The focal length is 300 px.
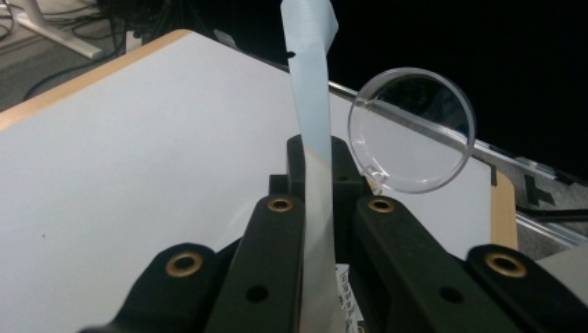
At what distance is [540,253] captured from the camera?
1203mm

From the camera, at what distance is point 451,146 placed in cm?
18.2

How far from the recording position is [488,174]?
41.2cm

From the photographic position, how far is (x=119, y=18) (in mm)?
1612

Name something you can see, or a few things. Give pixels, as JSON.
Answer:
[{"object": "thin pale strip", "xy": [312, 90]}, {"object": "clear cup", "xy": [412, 132]}]

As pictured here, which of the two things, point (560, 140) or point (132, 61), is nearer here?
point (132, 61)

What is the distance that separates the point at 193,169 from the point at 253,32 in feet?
3.879

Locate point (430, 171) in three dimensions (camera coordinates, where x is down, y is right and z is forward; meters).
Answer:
(0.003, 0.087, 0.192)

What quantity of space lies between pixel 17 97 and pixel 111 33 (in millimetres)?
596

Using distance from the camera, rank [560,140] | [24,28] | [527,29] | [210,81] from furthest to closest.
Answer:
[24,28] > [560,140] > [527,29] > [210,81]

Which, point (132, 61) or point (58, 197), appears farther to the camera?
point (132, 61)

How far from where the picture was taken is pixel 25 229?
246 mm

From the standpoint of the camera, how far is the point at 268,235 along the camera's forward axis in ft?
0.218

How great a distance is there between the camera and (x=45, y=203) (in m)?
0.263

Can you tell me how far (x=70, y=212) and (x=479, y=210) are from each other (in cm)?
43.4

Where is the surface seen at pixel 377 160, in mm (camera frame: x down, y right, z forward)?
(-4, 59, 210)

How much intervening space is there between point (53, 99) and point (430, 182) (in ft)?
1.367

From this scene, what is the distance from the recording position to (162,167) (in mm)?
313
